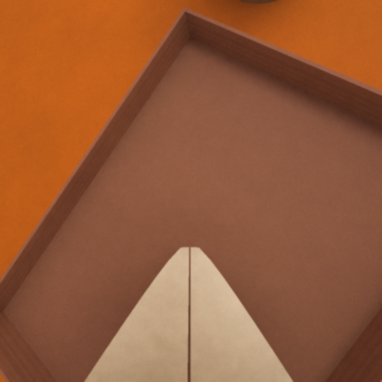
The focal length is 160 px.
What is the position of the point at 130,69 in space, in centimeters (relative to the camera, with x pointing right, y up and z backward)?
(-4.8, 9.6, -13.0)

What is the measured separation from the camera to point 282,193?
9.7cm

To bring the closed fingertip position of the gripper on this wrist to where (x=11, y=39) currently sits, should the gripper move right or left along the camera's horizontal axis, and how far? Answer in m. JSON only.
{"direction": "left", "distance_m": 0.173}

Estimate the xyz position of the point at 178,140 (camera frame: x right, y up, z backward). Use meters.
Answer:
(-0.009, 0.035, -0.113)

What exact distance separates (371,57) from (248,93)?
7.3 cm

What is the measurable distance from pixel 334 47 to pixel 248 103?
0.06m

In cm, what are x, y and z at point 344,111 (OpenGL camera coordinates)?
(8.9, 4.6, -9.5)

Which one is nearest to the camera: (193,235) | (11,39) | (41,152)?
(193,235)

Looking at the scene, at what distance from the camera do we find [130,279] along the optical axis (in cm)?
11.0

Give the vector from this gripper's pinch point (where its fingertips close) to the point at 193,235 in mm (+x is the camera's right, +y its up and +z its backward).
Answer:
(3, 2, -20)

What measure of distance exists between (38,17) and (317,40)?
240mm

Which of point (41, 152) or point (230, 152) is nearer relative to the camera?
point (230, 152)

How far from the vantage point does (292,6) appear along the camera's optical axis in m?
0.11

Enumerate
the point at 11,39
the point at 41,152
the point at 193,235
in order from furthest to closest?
the point at 11,39 > the point at 41,152 > the point at 193,235

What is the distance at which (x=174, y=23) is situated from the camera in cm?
10.4

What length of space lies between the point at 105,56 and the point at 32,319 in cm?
21.0

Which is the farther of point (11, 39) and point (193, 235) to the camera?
point (11, 39)

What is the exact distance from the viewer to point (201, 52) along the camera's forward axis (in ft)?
0.38

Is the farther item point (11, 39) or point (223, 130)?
point (11, 39)

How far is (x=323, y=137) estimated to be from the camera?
0.10 meters

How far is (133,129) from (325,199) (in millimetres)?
130

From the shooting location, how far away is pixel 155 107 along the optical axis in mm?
119

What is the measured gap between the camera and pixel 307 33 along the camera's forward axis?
10.7 cm

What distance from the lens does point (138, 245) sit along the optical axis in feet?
0.36

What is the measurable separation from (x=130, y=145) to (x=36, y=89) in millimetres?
113

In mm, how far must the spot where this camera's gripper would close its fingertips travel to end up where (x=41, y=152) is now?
150
